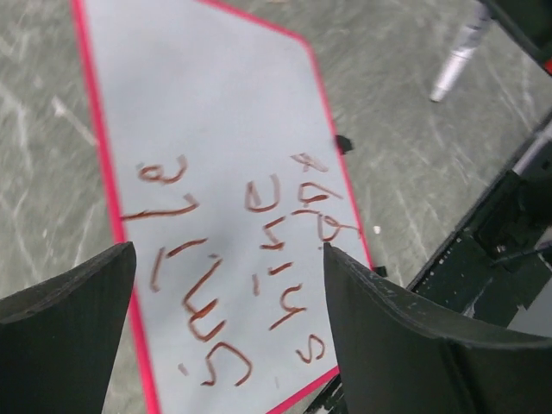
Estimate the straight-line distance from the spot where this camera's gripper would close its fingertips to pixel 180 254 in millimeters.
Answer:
103

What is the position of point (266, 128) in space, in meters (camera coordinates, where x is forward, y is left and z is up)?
(0.344, 0.010, 0.072)

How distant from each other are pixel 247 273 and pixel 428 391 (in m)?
0.222

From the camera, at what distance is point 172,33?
0.288 meters

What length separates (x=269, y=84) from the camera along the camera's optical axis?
36.7cm

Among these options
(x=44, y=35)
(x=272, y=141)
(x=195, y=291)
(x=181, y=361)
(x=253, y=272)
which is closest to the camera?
(x=181, y=361)

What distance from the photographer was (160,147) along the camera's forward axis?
251mm

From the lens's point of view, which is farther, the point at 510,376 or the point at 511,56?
the point at 511,56

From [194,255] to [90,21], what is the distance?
170mm

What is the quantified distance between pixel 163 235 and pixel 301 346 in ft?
0.486

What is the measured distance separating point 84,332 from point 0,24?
1.470 feet

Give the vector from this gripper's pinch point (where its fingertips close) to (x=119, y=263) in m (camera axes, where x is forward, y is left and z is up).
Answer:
(-0.023, 0.035, -0.001)

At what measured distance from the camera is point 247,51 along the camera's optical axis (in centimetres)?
35.6

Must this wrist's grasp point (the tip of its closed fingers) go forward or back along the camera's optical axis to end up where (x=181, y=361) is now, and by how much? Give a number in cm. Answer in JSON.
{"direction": "forward", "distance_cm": 7.3}

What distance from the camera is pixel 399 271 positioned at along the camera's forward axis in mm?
456

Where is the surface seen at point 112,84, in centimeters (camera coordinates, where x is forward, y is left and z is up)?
(23.6, 10.7, 8.0)

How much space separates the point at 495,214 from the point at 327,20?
13.07 inches

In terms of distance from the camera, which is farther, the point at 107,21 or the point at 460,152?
the point at 460,152

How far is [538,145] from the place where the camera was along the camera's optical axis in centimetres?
54.7

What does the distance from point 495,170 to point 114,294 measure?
53.6 cm

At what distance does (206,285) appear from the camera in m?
0.249

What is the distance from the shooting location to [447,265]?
472 millimetres

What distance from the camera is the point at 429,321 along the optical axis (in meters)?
0.077

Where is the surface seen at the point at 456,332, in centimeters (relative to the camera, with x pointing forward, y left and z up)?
(6.9, -3.2, -2.3)

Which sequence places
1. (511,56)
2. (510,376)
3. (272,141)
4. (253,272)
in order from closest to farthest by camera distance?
(510,376) → (253,272) → (272,141) → (511,56)

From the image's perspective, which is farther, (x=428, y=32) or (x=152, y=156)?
(x=428, y=32)

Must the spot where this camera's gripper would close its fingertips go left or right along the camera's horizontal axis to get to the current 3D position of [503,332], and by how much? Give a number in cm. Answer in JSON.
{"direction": "right", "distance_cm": 6.0}
